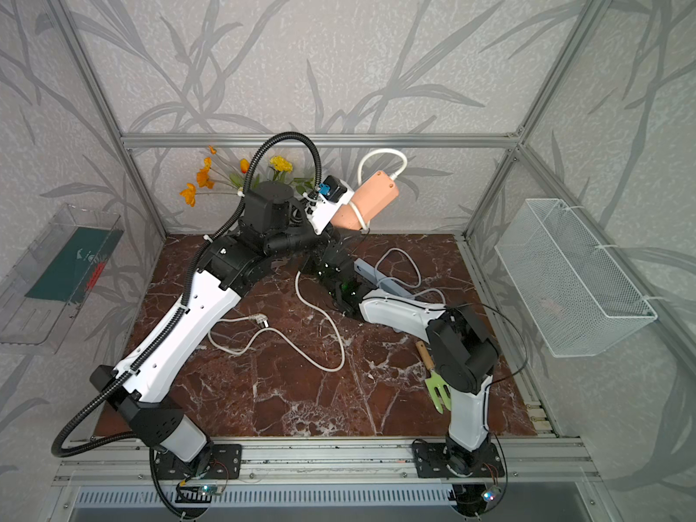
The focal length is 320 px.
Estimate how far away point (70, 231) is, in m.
0.789
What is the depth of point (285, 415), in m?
0.821
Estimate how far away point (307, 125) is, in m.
0.948
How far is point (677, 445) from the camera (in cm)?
58.1
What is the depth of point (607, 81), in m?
0.712
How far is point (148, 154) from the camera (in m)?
1.013
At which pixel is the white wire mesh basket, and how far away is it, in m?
(585, 309), 0.623 m
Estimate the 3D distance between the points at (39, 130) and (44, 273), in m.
0.310
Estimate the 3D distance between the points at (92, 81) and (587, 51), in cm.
121.2
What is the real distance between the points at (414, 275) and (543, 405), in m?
0.496
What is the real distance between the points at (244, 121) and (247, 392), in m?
0.764
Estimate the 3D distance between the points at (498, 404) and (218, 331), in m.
0.794
